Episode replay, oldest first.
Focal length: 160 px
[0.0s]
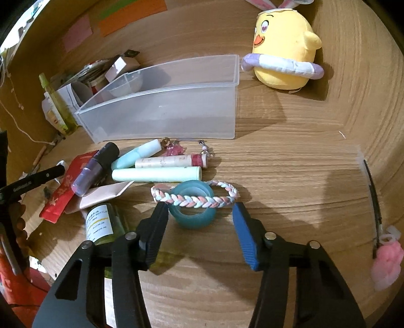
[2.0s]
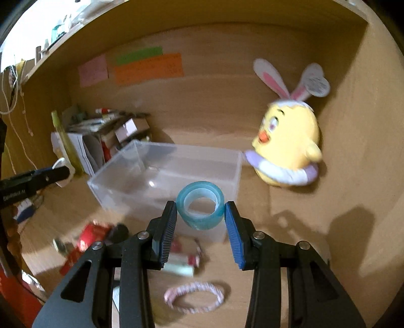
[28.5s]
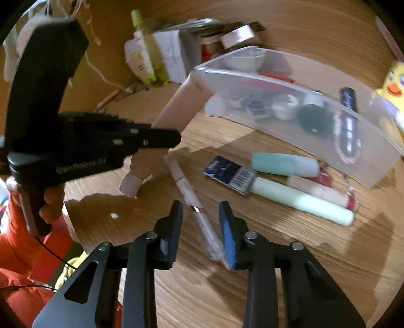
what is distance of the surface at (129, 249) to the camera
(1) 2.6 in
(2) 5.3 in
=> 1
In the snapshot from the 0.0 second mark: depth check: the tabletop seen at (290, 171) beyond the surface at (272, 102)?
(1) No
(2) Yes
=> 1
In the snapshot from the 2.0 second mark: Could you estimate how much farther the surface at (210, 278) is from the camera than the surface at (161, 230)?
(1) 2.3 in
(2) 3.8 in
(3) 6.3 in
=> 2
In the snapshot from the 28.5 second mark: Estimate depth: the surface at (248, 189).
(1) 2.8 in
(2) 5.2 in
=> 2
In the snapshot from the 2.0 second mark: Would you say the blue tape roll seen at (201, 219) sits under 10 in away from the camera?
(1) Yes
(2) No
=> 1
